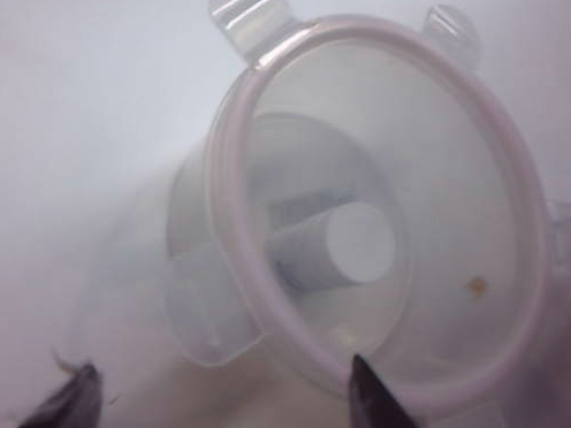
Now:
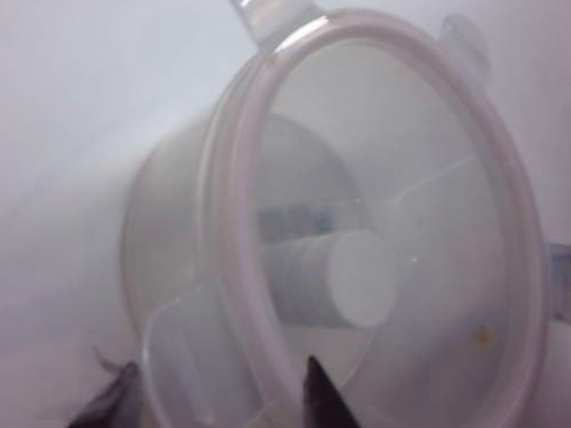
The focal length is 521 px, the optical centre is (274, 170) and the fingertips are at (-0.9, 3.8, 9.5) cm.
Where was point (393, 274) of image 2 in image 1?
[390, 237]
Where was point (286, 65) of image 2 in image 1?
[267, 73]
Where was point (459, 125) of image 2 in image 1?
[455, 104]
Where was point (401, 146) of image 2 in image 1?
[409, 130]
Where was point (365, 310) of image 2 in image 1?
[366, 268]
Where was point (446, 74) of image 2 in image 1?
[431, 60]
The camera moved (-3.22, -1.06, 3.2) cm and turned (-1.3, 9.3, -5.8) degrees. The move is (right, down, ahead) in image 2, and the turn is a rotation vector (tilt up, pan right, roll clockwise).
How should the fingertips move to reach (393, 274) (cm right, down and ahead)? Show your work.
In image 1: (390, 237)
Lens distortion: small
With the camera's turn undone = (390, 237) rotated by (1.3, -9.3, 5.8) degrees = (297, 231)
Shift in x = 297 - 393 = -96 px
Pixels from centre = 297 - 274 = 23 px
Depth = (focal length · move right - pixels from centre · move ahead) / shift = (521 · (-3.22) - 23 · 3.2) / (-96) = (-1677.62 - 73.6) / (-96) = -1751.22 / (-96) = 18.2 cm
Right of the camera = (x - centre x) · depth / focal length = (393 - 274) · 18.2 / 521 = 4.2 cm
Down from the camera = (y - centre y) · depth / focal length = (274 - 170) · 18.2 / 521 = 3.6 cm
Offset = (right, down, depth) - fingertips = (4.2, 3.6, 18.2) - (-0.9, 3.8, 9.5) = (5.1, -0.2, 8.7) cm
Between the fingers? no
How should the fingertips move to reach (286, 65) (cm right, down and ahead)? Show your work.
In image 1: (267, 73)
Lens distortion: small
With the camera's turn undone = (267, 73) rotated by (1.3, -9.3, 5.8) degrees = (192, 55)
Shift in x = 192 - 286 = -94 px
Pixels from centre = 192 - 274 = -82 px
Depth = (focal length · move right - pixels from centre · move ahead) / shift = (521 · (-3.22) - (-82) · 3.2) / (-94) = (-1677.62 - (-262.4)) / (-94) = -1415.22 / (-94) = 15.1 cm
Right of the camera = (x - centre x) · depth / focal length = (286 - 274) · 15.1 / 521 = 0.3 cm
Down from the camera = (y - centre y) · depth / focal length = (65 - 170) · 15.1 / 521 = -3.0 cm
Offset = (right, down, depth) - fingertips = (0.3, -3.0, 15.1) - (-0.9, 3.8, 9.5) = (1.2, -6.8, 5.6) cm
Between the fingers? no
